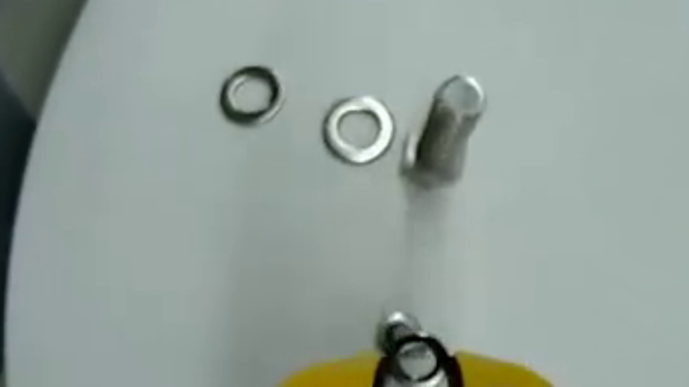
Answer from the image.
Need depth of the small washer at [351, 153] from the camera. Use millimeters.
Close to 209mm.
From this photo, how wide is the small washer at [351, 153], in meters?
The small washer at [351, 153]: about 0.034m.
